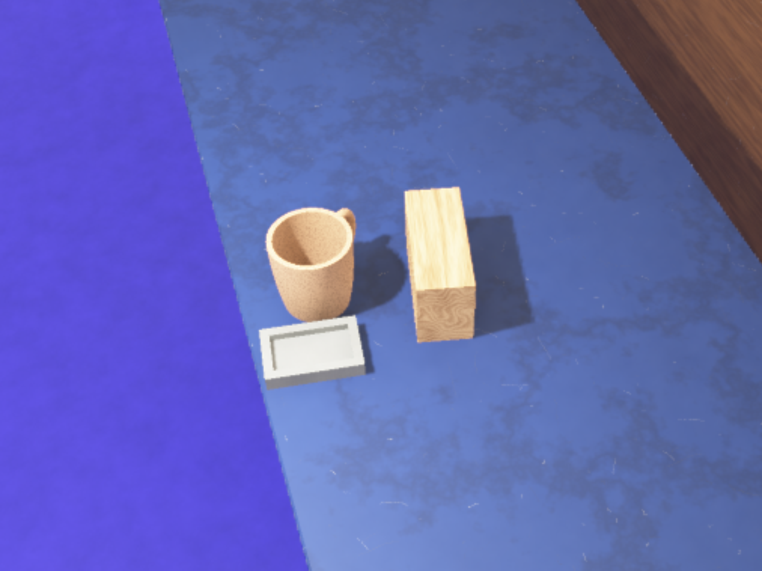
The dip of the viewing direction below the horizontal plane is 48°.
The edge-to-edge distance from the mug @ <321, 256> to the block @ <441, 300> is 5.0 cm.
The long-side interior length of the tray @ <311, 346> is 7.5 cm.
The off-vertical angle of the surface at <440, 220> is 90°.
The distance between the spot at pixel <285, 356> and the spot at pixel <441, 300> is 15.7 cm.
